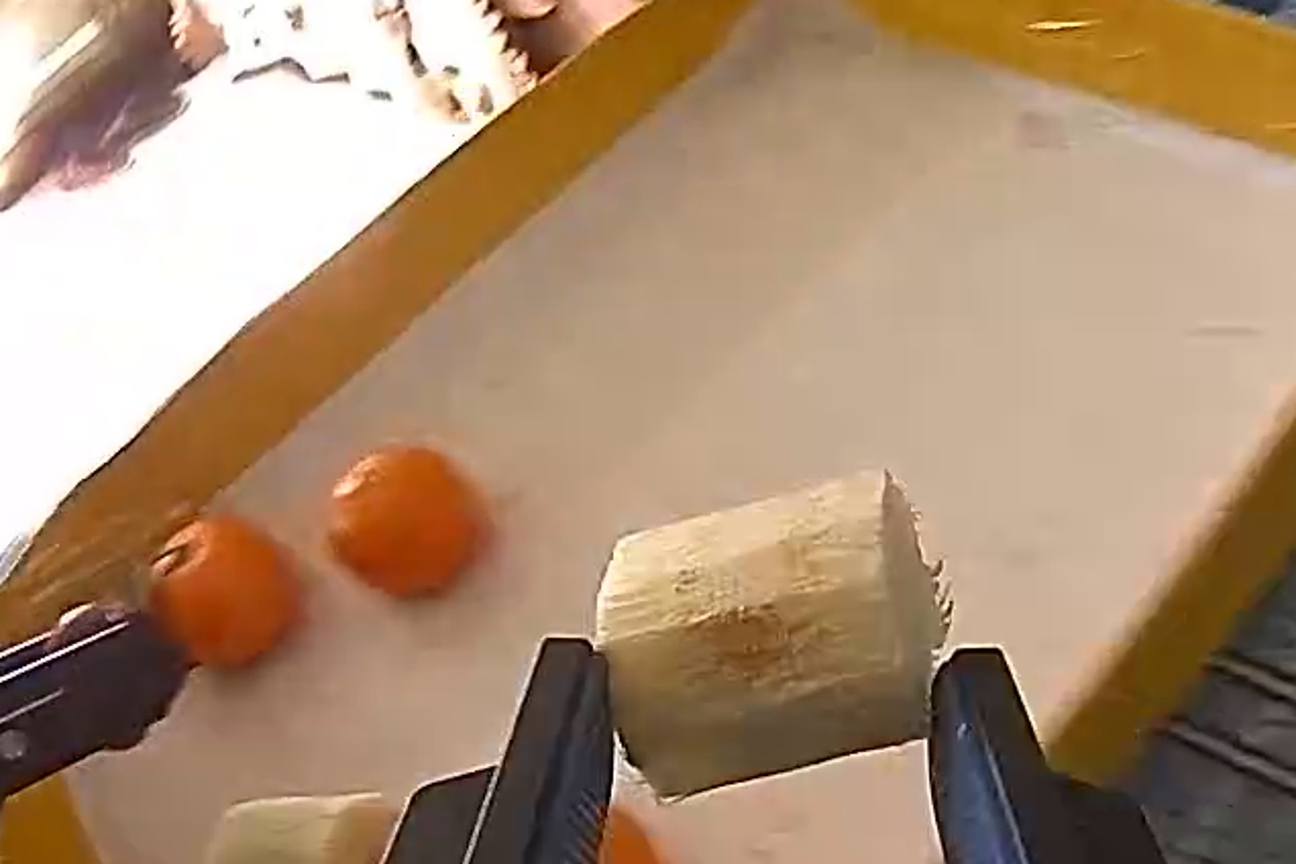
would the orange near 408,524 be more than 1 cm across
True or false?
true
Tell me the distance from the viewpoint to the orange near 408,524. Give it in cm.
The orange near 408,524 appears at a camera distance of 26.7 cm.
